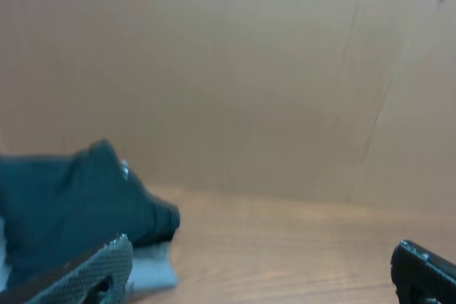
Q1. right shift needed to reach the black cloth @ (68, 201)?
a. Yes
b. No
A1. b

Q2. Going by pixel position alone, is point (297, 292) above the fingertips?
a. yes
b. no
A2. b

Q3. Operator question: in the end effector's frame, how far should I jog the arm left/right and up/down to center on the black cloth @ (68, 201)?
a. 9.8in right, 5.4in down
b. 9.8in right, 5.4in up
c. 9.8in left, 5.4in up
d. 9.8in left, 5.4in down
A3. d

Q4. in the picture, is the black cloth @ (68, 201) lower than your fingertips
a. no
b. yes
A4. a

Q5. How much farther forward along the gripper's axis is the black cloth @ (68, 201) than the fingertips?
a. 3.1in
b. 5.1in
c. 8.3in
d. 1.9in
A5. c

